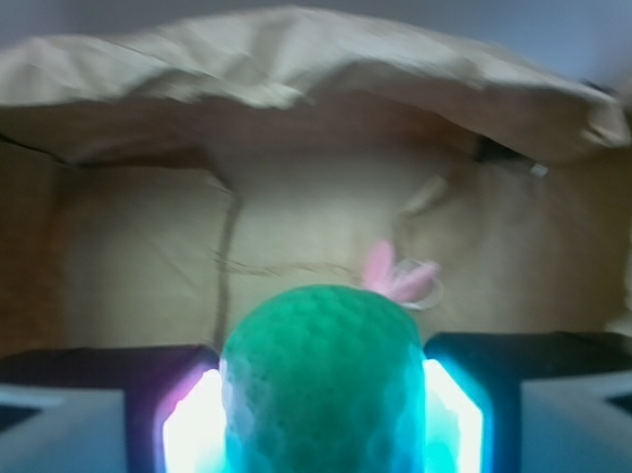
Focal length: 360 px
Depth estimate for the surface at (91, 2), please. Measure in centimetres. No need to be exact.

22 cm.

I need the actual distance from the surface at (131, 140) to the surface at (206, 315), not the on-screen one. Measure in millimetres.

103 mm.

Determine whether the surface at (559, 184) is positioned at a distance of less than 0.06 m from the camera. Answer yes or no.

No.

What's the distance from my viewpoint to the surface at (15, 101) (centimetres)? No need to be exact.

9 cm.

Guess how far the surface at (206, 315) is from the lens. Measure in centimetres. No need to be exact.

19 cm.

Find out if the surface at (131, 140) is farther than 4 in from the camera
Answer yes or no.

Yes.

